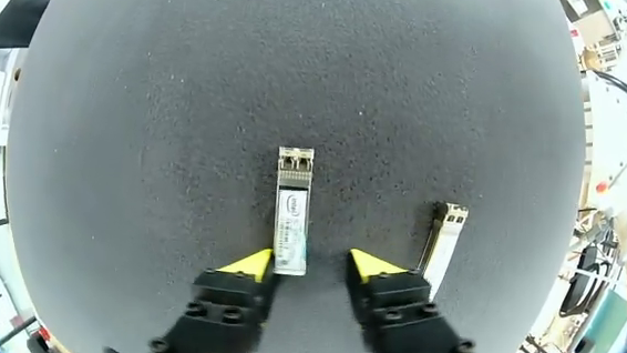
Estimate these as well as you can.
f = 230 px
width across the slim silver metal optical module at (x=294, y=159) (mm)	13
